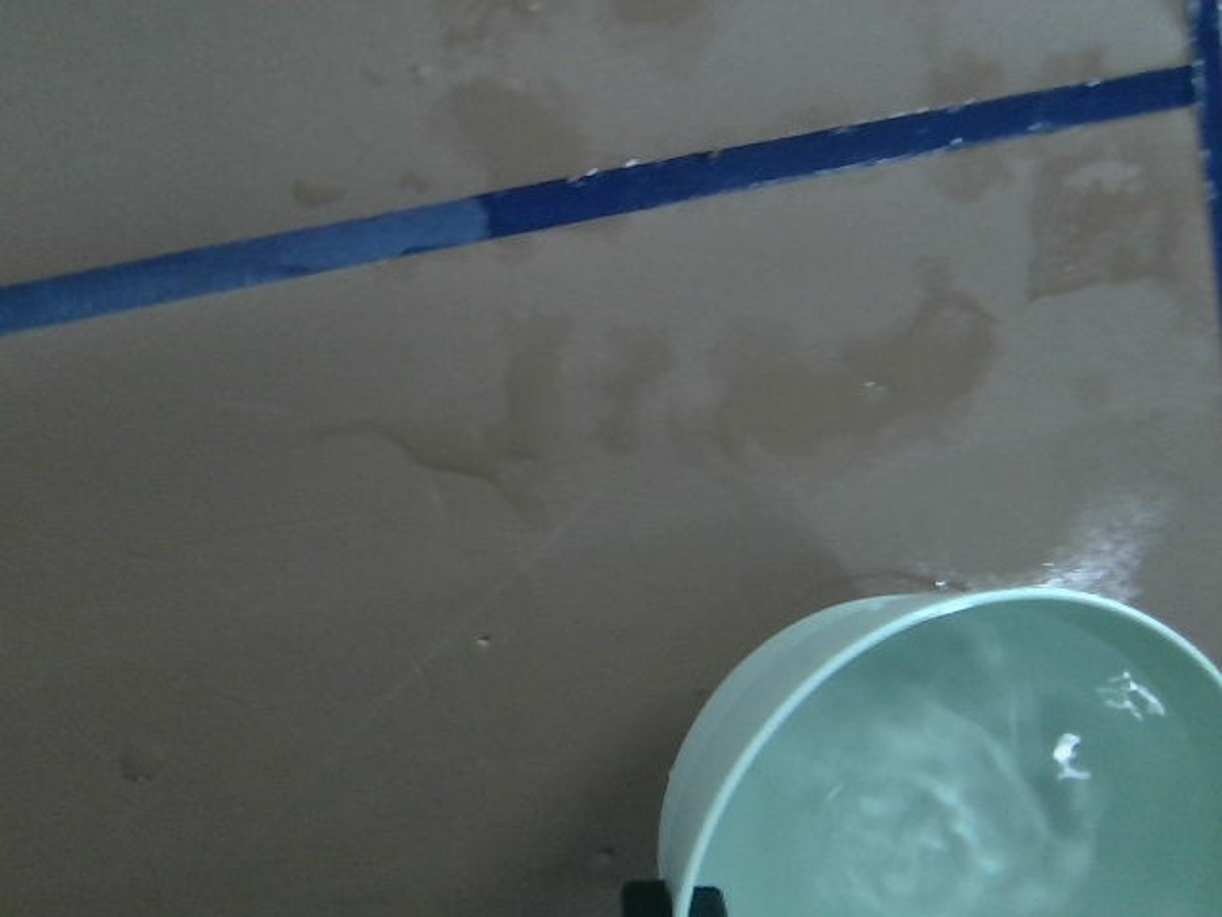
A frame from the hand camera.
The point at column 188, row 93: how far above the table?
0.000 m
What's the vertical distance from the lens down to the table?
0.204 m
